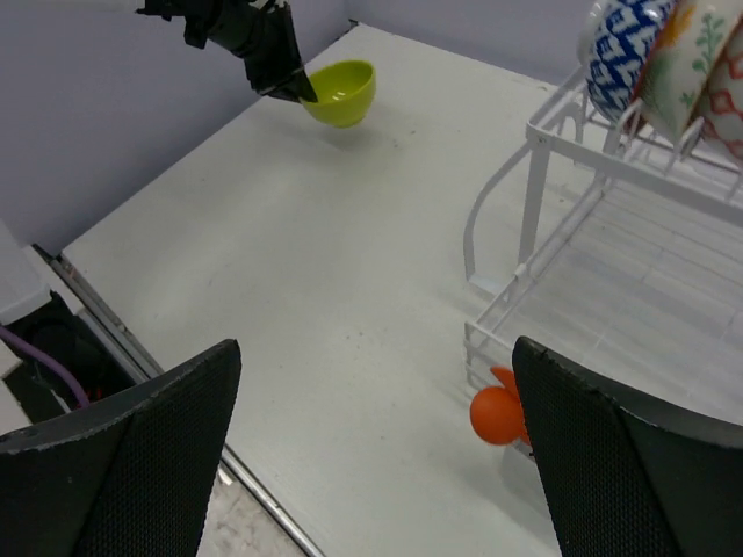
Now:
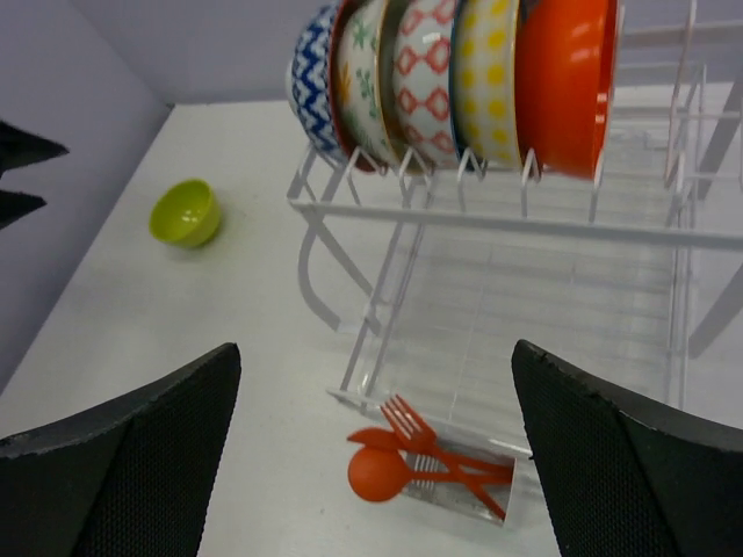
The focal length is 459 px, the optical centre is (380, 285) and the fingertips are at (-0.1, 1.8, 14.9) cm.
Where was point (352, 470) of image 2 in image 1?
[476, 403]
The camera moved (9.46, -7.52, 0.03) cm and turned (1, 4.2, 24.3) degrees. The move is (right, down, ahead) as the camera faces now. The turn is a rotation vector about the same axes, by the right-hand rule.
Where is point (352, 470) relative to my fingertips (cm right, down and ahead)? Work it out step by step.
Match in image 1: (476, 403)
Lens distortion: small
Without the rotation = (476, 403) rotated by (-1, -4.2, -24.3) degrees = (484, 367)
Parallax in x = 484 − 352 = 132 px
Pixels from centre = 484 − 380 = 104 px
Depth = (focal length × move right − pixels from centre × move ahead) / parallax = (459 × 9.46 − 104 × 0.03) / 132 = (4342.14 − 3.12) / 132 = 4339.02 / 132 = 32.9 cm
Right of the camera = (x − centre x) × depth / focal length = (352 − 380) × 32.9 / 459 = -2.0 cm
Down from the camera = (y − centre y) × depth / focal length = (470 − 285) × 32.9 / 459 = 13.3 cm
Offset = (right, down, depth) − fingertips = (-2.0, 13.3, 32.9) − (-0.1, 1.8, 14.9) = (-1.9, 11.5, 18.0) cm
Between the fingers? no
